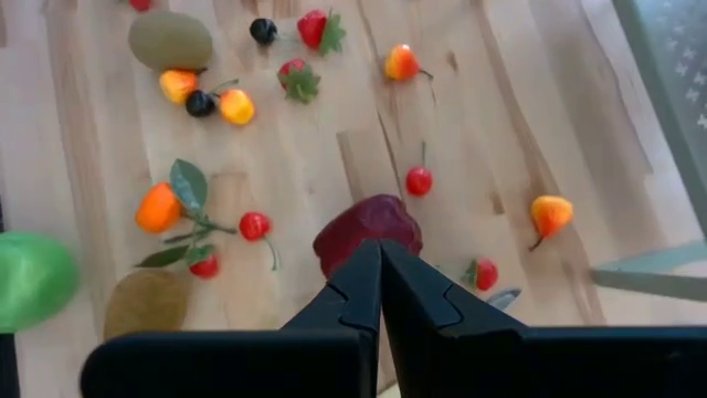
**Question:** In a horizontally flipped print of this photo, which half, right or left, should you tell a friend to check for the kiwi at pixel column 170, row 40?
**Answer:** Right

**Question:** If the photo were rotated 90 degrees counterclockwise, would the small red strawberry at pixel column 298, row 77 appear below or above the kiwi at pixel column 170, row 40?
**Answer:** Above

